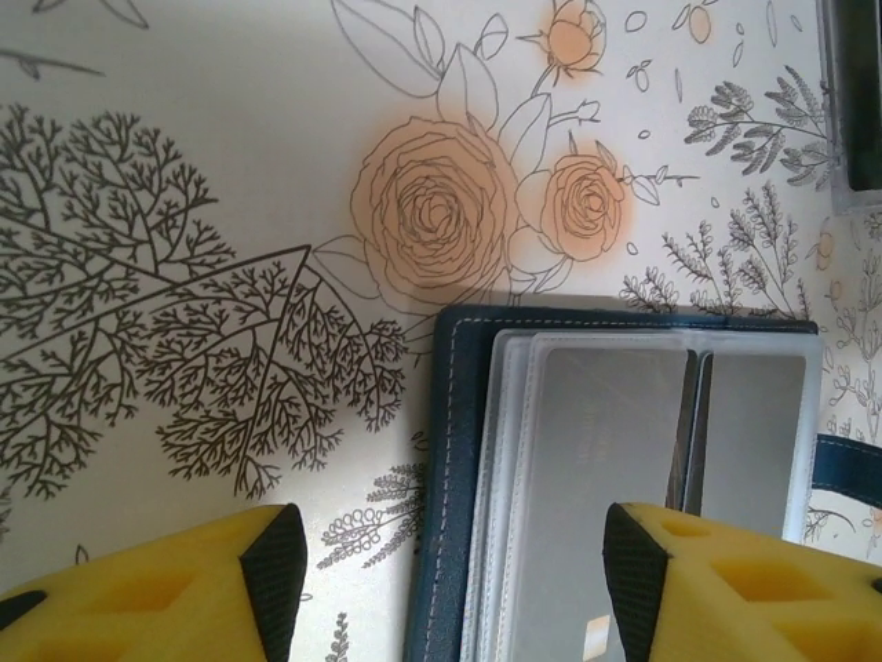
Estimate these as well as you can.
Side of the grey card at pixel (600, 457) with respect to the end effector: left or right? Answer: right
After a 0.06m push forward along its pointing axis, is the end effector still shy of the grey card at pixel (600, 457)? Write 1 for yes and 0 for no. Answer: 0
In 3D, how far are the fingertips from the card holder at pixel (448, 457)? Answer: 0.021m
